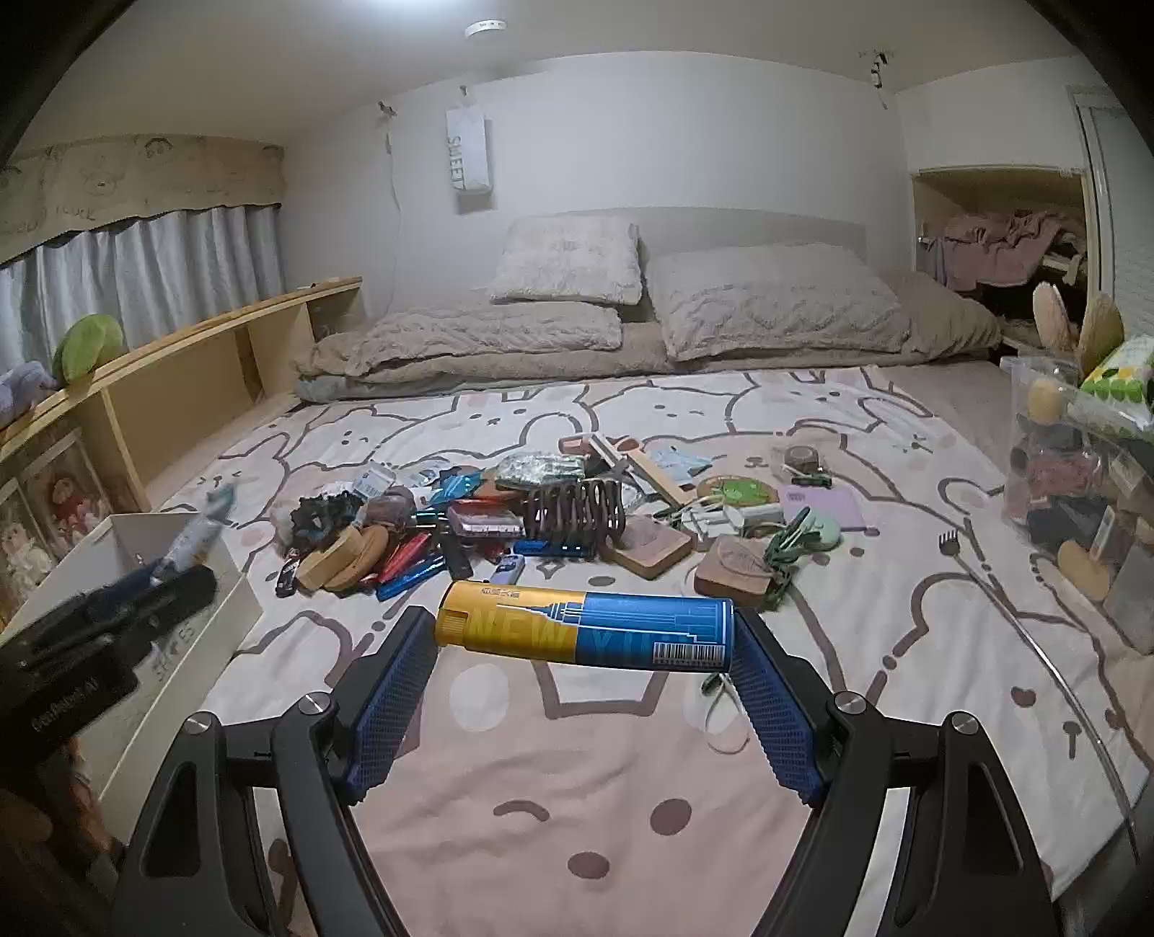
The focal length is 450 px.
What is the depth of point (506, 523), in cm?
45.8
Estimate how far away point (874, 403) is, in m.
0.678
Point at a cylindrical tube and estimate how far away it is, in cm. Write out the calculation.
Position in the image: (595, 629)
Opposite edges: (582, 664), (587, 592)
Apparent size = sqrt((587 - 582)^2 + (664 - 592)^2) = 72 px
Actual size: about 1.8 cm
Depth = focal length * actual size / apparent size = 450 * 1.8 / 72 = 11.2 cm
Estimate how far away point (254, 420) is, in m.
0.891
